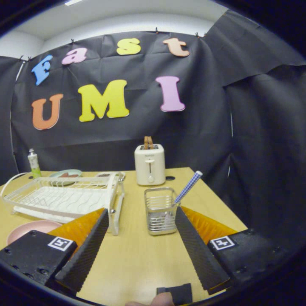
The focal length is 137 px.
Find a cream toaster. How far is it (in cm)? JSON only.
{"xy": [149, 164], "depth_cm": 54.3}
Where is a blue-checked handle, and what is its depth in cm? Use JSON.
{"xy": [188, 187], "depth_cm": 23.8}
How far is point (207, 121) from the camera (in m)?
0.858
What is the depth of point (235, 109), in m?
0.725
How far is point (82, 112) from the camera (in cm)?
82.5
